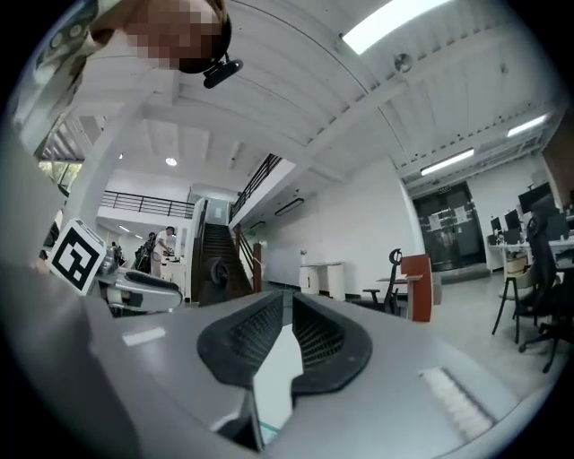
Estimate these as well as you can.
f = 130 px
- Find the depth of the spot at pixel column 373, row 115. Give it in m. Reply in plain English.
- In camera coordinates, the spot at pixel column 373, row 115 has a depth of 1.39 meters.
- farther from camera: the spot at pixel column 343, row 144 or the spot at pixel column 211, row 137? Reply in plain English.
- Comparing the spot at pixel column 211, row 137 and the spot at pixel column 343, row 144, the more distant object is the spot at pixel column 211, row 137.
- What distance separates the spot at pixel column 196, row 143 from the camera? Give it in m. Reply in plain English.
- From the lens, the spot at pixel column 196, row 143 is about 3.16 meters away.
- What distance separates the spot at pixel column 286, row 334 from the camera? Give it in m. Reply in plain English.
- The camera sees the spot at pixel column 286, row 334 at a depth of 0.51 meters.
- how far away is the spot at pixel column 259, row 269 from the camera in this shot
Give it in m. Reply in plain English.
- Measured from the camera, the spot at pixel column 259, row 269 is 3.08 meters away.
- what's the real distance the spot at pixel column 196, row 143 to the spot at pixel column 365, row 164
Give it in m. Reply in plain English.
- The spot at pixel column 196, row 143 and the spot at pixel column 365, row 164 are 4.54 meters apart.
